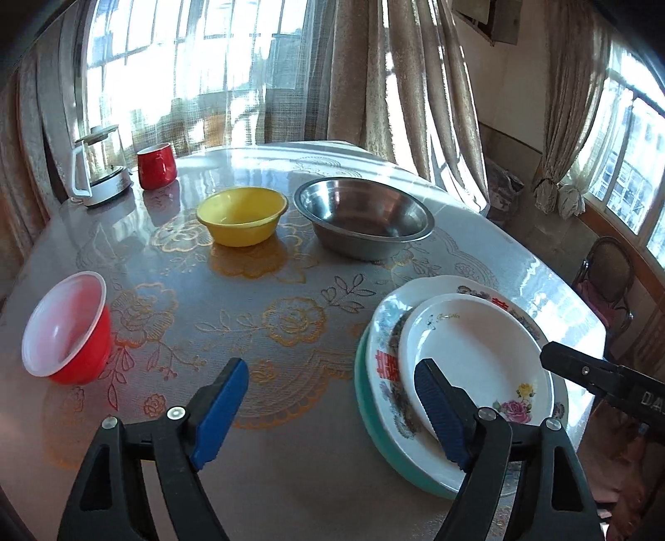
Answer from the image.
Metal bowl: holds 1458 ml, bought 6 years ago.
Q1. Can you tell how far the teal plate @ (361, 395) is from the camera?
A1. about 159 millimeters

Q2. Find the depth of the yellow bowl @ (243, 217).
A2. about 330 millimeters

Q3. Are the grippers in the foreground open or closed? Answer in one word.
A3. Open

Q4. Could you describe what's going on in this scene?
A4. Two black grippers with blue pads reach over a table with a shiny, flower-patterned covering. Several bowls, a stack of plates, a mug and a clear jug with a white handle are set out on it. Sunlight comes in through curtained windows behind and to the right.

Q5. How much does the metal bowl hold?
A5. The metal bowl holds 1458 ml.

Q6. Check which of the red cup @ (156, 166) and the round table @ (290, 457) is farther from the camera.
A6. the red cup

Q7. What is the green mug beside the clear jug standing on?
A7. The mug beside the clear jug is red, not green, and it is standing on the table.

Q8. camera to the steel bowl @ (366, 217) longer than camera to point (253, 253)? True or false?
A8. true

